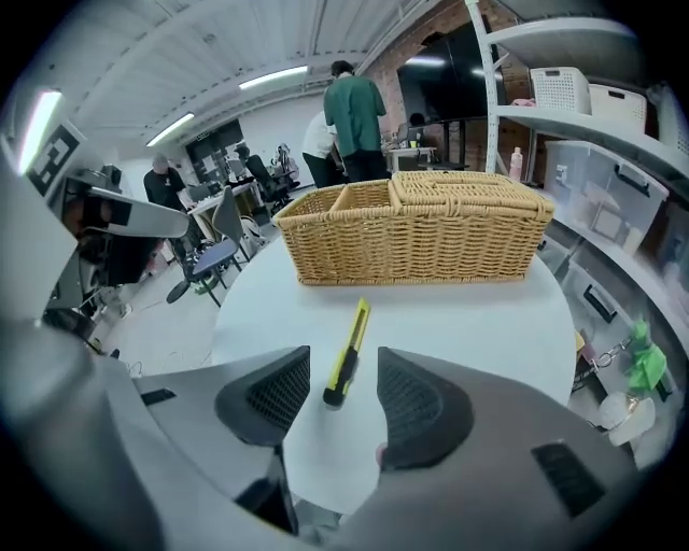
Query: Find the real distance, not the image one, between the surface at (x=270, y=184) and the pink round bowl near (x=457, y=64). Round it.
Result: This image doesn't seem to have a pink round bowl in it.
Query: Please estimate how far the surface at (x=341, y=194) lies from the round white table near (x=474, y=322). Round it.
Result: About 8 inches
Query: Point to a wicker basket, then give the depth in inches.
Result: (x=421, y=232), 6 inches
